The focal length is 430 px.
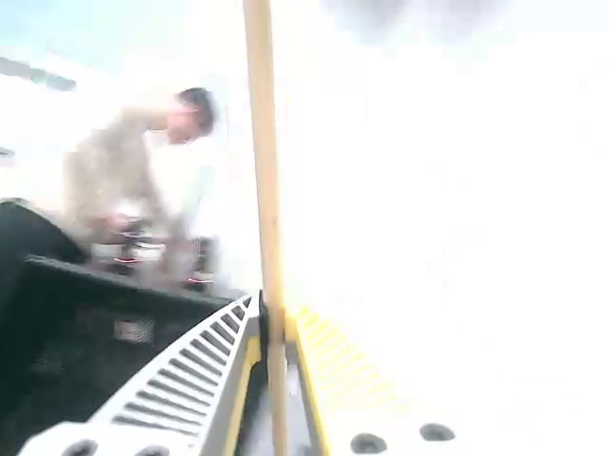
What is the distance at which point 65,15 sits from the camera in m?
1.277

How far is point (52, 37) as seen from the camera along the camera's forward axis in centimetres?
127.2

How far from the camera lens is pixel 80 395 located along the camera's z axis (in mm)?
581

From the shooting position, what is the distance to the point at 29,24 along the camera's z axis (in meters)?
1.318

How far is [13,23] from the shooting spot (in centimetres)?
133.4
